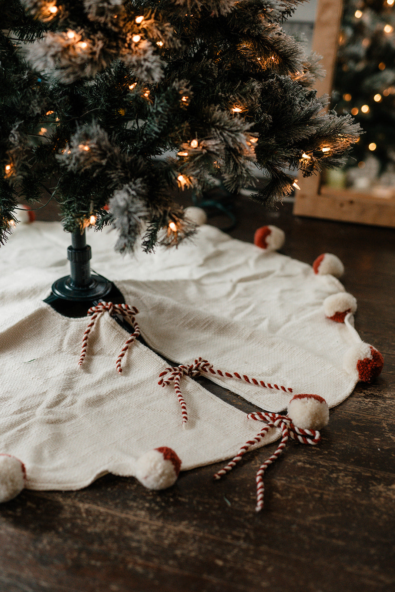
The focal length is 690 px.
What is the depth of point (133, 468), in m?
1.12
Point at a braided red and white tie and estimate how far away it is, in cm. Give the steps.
Location: (205, 369)
Opposite edges: (160, 380), (291, 389)
Size in the image = √((291 − 160)² + (389 − 380)²) = 131 px
Actual size ≈ 25.3 cm
Depth = focal length × actual size ÷ size in the image = 690 × 25.3 ÷ 131 = 133.3 cm
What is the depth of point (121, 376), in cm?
129.5
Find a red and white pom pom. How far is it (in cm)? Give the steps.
Location: (158, 468)
Opposite edges: (136, 478), (178, 458)
Size in the image = √((178 − 136)² + (478 − 458)²) = 47 px
Actual size ≈ 7.4 cm
Depth = focal length × actual size ÷ size in the image = 690 × 7.4 ÷ 47 = 108.6 cm
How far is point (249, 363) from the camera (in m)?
1.36
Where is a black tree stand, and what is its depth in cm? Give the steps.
Location: (81, 282)
Opposite edges: (80, 316), (84, 229)
Size in the image = √((84 − 80)² + (316 − 229)²) = 87 px
Actual size ≈ 18.3 cm
Depth = focal length × actual size ÷ size in the image = 690 × 18.3 ÷ 87 = 145.1 cm
